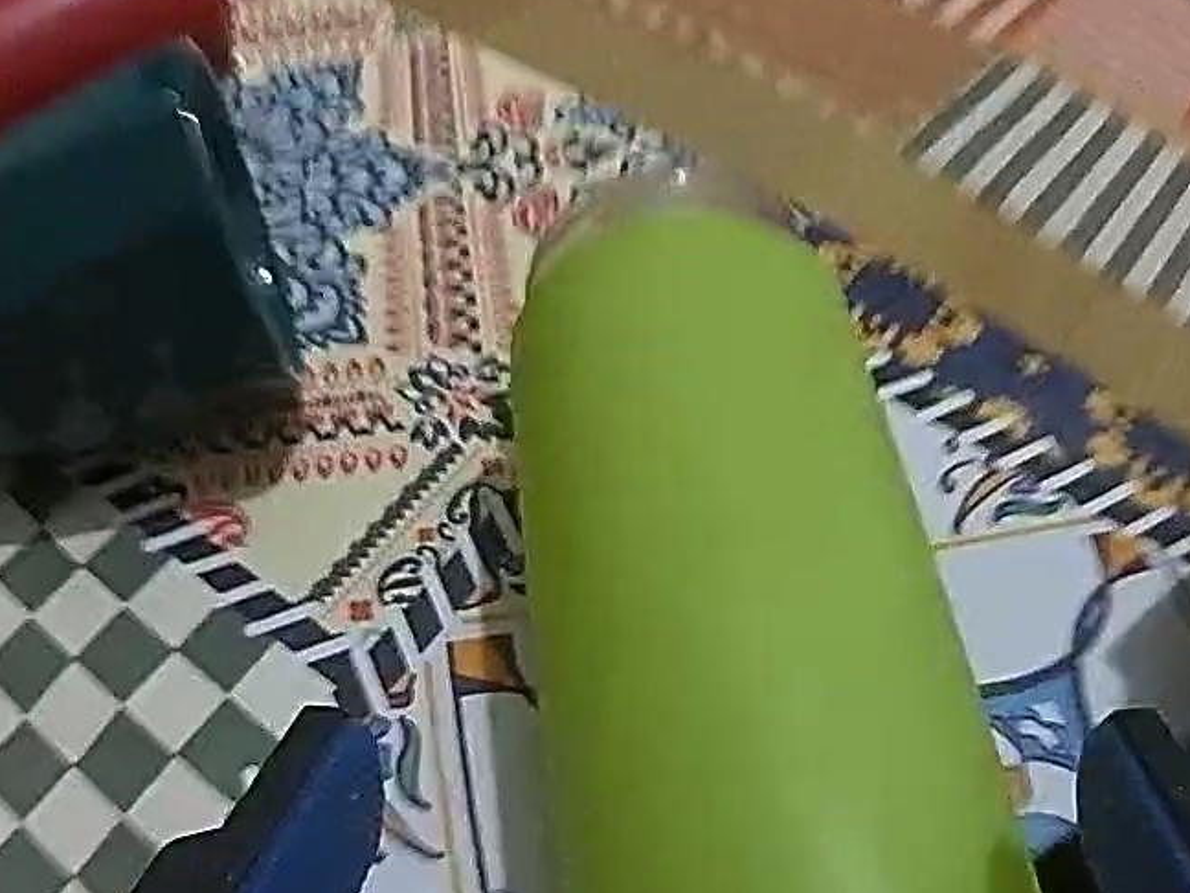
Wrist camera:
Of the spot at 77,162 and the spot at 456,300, the spot at 456,300 is lower.
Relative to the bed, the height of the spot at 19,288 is fifty-seven millimetres.
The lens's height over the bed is one hundred eighty-two millimetres.
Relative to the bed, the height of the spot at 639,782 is fifty-two millimetres.
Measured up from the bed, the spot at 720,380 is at sixty-one millimetres.
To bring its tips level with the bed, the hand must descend fifty-eight millimetres.
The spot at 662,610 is fifty-six millimetres above the bed.
